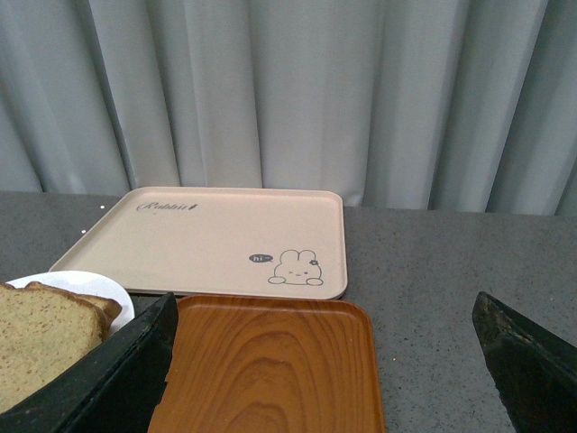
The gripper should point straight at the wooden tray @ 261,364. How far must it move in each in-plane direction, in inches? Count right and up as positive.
(-1.4, -8.9)

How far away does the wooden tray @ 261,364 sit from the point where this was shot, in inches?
13.7

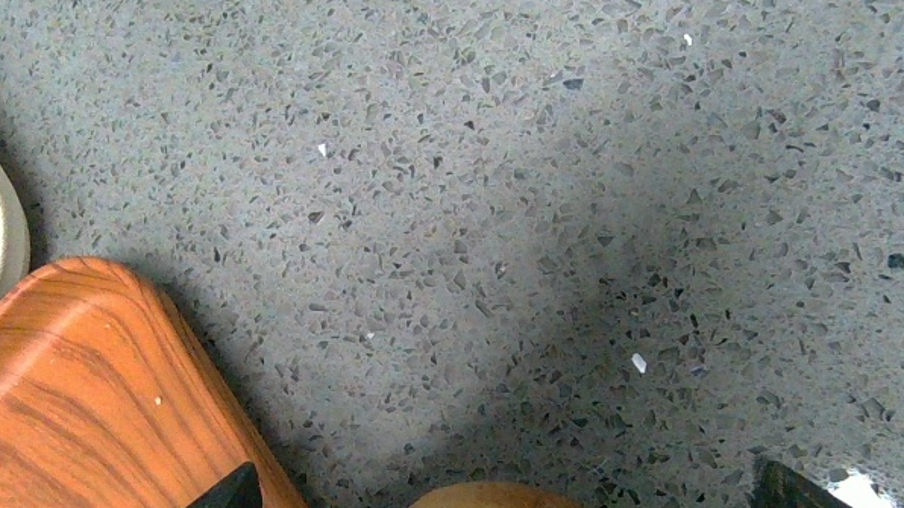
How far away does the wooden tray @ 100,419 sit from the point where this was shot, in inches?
5.8

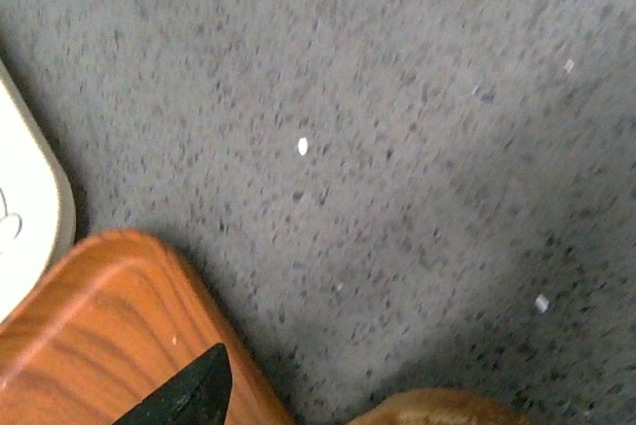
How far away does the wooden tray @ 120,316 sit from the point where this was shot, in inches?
6.9

